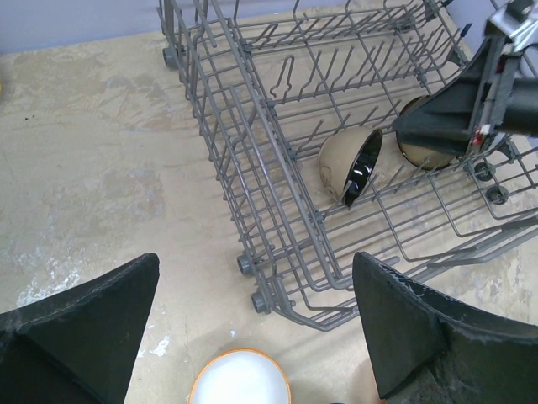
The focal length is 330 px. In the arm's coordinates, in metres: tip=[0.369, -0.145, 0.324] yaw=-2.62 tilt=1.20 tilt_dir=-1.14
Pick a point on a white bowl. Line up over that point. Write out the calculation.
White bowl: pixel (241, 376)
Going straight down, the gripper lands at: (211, 303)
Offset right in the picture ~ 0.039 m
Offset up in the picture ~ -0.086 m
Picture right, in the arm's axes = (cos(yaw), sin(yaw)) = (cos(-2.62), sin(-2.62)) = (-0.867, -0.498)
Picture up, in the arm's axes = (-sin(yaw), cos(yaw)) = (0.498, -0.867)
Move = offset right * picture right + offset up * picture up = 0.039 * (-0.867, -0.498) + (-0.086) * (0.498, -0.867) = (-0.077, 0.055) m
Target = tip + move = (0.369, -0.145) + (-0.077, 0.055) = (0.292, -0.090) m
Length of the move = sqrt((-0.077)**2 + 0.055**2) = 0.095 m
Lined up before moving (within 0.02 m)? 0.095 >= 0.02, so no
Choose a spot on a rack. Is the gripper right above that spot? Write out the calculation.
Rack: pixel (275, 83)
Going straight down, the gripper lands at: (211, 303)
Offset right in the picture ~ 0.078 m
Offset up in the picture ~ 0.342 m
Picture right, in the arm's axes = (cos(yaw), sin(yaw)) = (cos(-2.62), sin(-2.62)) = (-0.867, -0.498)
Picture up, in the arm's axes = (-sin(yaw), cos(yaw)) = (0.498, -0.867)
Move = offset right * picture right + offset up * picture up = 0.078 * (-0.867, -0.498) + 0.342 * (0.498, -0.867) = (0.103, -0.335) m
Target = tip + move = (0.369, -0.145) + (0.103, -0.335) = (0.472, -0.480) m
Length of the move = sqrt(0.103**2 + (-0.335)**2) = 0.350 m
Lined up (within 0.02 m)? 0.350 >= 0.02, so no
